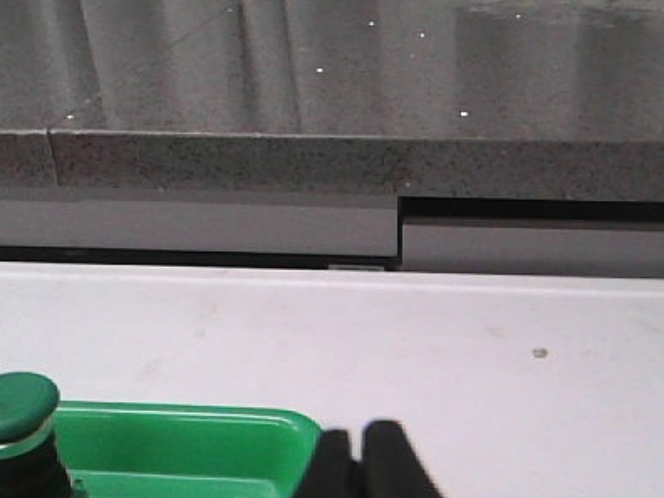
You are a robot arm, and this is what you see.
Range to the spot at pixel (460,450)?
39.5 cm
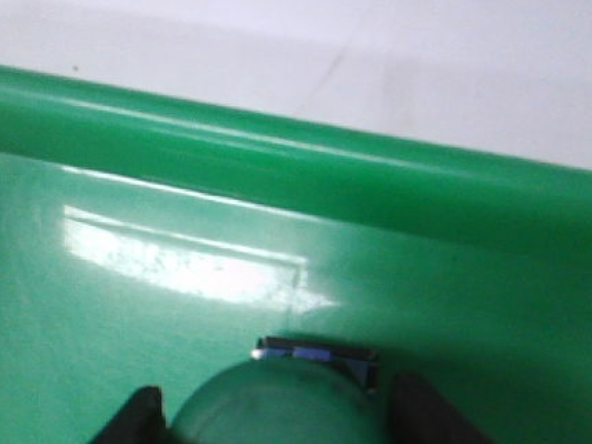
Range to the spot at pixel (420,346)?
18.2 cm
